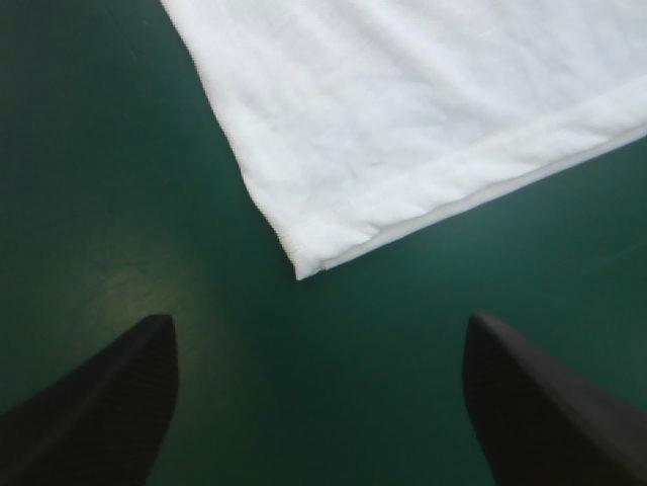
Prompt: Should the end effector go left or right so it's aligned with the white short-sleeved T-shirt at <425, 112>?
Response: Right

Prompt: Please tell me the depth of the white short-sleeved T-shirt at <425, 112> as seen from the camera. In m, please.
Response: Roughly 0.208 m

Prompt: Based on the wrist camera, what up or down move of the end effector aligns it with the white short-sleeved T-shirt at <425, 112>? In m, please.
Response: Up 0.039 m

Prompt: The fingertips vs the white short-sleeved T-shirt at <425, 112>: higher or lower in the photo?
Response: Lower

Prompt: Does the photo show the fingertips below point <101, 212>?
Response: Yes

